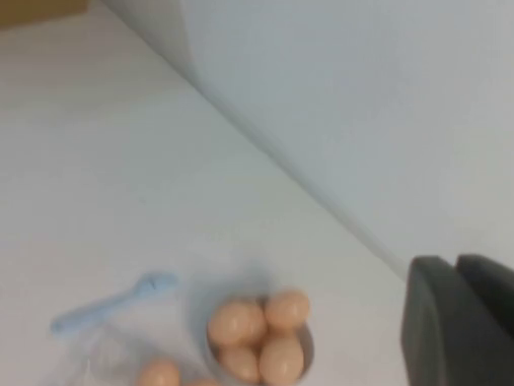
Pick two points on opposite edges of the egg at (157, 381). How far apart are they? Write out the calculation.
Physical size ≈ 4.2 cm
Edge pixels: (138, 381), (179, 381)
Size in the image = 179 - 138 = 41 px
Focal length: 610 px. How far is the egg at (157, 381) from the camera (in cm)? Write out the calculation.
Depth = focal length × physical size / size in the image = 610 × 4.2 / 41 = 62.5 cm
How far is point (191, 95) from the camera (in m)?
1.004
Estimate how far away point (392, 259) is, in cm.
81.5
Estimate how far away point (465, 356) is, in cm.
7.8
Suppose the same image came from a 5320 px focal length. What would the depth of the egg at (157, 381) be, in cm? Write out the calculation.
Depth = focal length × physical size / size in the image = 5320 × 4.2 / 41 = 545.0 cm
